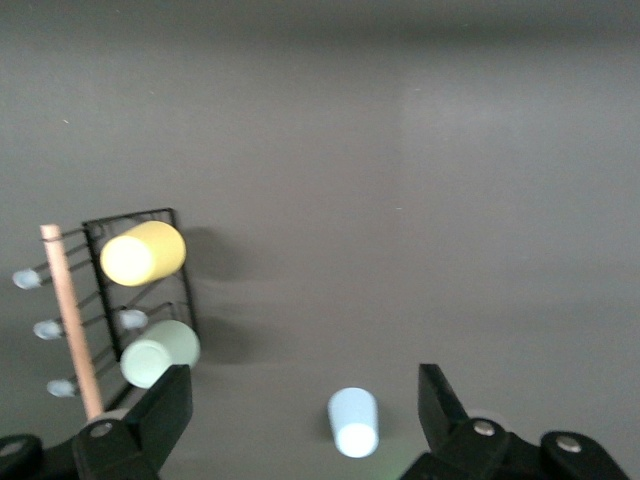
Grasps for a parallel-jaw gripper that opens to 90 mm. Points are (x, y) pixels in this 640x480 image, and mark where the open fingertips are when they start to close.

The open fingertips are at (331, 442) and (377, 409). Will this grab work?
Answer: Yes

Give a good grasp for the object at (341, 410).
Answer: [[327, 430], [381, 420]]

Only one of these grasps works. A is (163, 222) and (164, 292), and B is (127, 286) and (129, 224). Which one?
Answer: B

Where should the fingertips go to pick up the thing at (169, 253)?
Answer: [[121, 226], [159, 286]]

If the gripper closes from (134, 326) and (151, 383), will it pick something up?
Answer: Yes

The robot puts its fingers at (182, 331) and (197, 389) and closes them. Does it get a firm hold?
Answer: No

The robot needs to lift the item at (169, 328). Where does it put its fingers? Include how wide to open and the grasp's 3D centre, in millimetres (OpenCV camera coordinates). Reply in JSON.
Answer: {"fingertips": [[131, 332], [184, 369]], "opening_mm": 80, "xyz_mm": [-206, 138, 482]}

